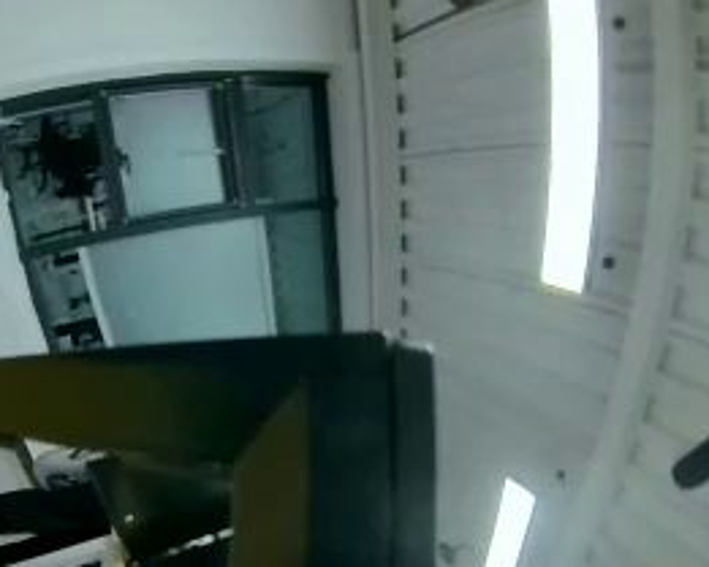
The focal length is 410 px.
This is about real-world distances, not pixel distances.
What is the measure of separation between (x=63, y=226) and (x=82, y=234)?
127 millimetres

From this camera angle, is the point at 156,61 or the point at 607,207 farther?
the point at 156,61

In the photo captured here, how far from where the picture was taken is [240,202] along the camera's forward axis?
2.675m

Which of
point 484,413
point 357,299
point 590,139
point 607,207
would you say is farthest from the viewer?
point 357,299

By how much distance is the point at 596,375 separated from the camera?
1751 mm

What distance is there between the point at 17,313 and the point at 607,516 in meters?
3.264

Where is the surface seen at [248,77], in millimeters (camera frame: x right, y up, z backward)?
(-621, 1320, -2549)

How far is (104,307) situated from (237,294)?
2.914 feet

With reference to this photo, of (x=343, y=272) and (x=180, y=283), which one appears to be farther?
(x=343, y=272)

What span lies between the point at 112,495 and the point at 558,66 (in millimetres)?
1952

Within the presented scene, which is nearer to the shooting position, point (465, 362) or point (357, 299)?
point (465, 362)

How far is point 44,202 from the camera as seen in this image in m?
2.052

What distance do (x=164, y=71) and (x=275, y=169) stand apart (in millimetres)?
924

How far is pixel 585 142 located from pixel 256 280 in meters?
2.134

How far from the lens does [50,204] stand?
2069 millimetres

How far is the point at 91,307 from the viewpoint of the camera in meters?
2.258

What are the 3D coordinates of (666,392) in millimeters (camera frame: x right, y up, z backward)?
(1263, -350, -1431)

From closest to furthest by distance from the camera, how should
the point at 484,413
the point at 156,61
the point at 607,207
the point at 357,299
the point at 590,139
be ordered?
1. the point at 590,139
2. the point at 607,207
3. the point at 156,61
4. the point at 484,413
5. the point at 357,299

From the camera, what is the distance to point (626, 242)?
1.609m

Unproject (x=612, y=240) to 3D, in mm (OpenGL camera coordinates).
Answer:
(1073, 229, -1662)

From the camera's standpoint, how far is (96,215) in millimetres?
2214

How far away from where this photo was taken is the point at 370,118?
2.663 m

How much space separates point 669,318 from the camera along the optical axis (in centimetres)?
140.7
